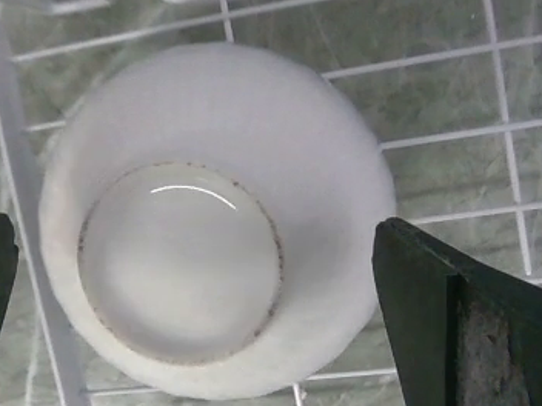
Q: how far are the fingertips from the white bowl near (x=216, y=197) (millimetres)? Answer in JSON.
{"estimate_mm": 7}
